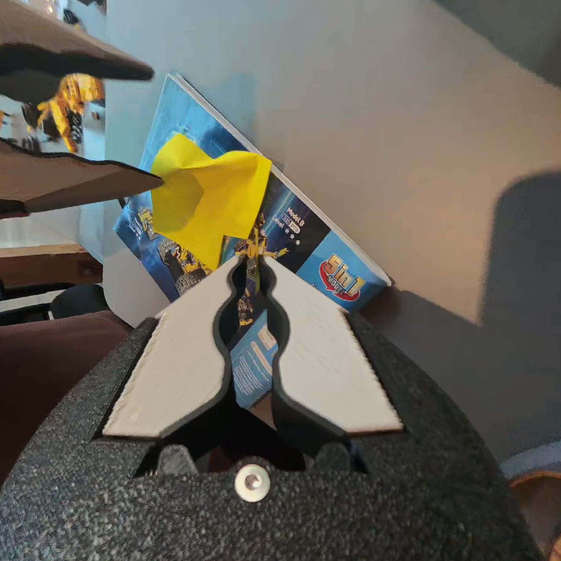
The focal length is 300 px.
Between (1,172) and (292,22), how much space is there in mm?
148

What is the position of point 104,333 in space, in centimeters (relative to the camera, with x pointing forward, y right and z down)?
(25.6, -15.9, 4.8)

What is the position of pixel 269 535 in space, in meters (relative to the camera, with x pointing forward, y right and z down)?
(0.044, -0.002, 0.038)

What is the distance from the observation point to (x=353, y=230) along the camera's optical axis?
15.1cm

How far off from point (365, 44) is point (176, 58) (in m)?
0.125

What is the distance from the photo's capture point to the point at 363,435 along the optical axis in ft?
0.211

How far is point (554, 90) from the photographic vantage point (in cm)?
11.0

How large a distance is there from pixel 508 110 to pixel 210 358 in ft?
0.434

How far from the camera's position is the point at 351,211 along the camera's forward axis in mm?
150

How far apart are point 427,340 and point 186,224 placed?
0.157m

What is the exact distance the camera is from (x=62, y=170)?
0.126m

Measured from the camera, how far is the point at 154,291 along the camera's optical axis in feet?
0.799

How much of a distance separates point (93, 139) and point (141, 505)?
454mm

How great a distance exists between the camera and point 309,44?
5.87 inches

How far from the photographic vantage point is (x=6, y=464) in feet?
0.555

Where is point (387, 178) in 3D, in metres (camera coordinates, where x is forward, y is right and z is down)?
(0.140, 0.046, -0.044)

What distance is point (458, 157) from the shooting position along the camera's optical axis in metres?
0.125

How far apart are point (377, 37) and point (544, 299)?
12.3 centimetres
